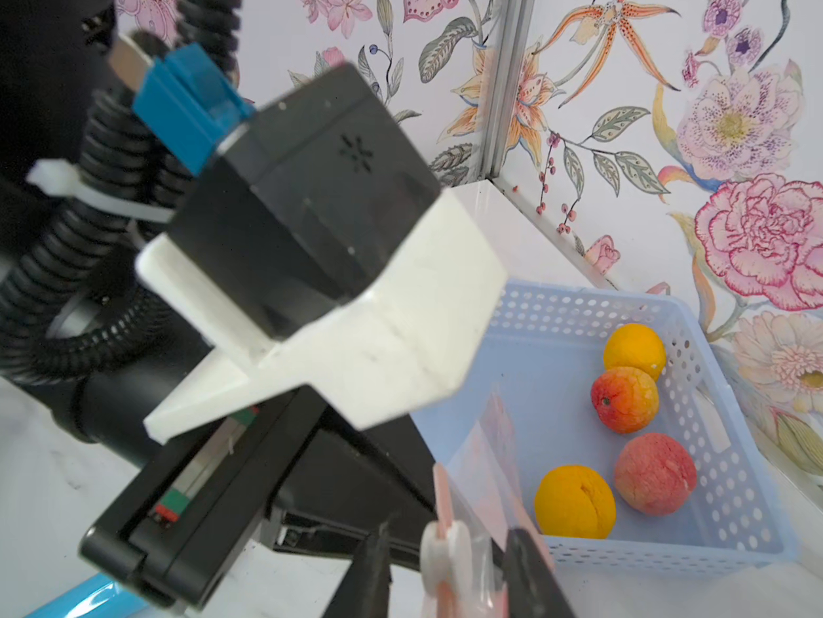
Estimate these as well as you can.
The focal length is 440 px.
What's the lateral misalignment of the peach at (622, 391) relative to the jaws? Report lengths in millimetres. A rough figure will do. Leave out the unit. Count right as positive.
+174
How far forward must the end effector still travel before its fingertips draw even with the pale blue perforated basket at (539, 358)? Report lengths in millimetres. A rough figure will do. Leave out the unit.
376
Measure the gap from the fingertips to the yellow fruit at (574, 502). Report lengths in millimetres. A rough figure will do. Leave out the unit.
299
How much reach is still needed along the approach axis to get level with the peach at (622, 391)? Report lengths in millimetres. A rough figure will do. Leave out the unit.
295
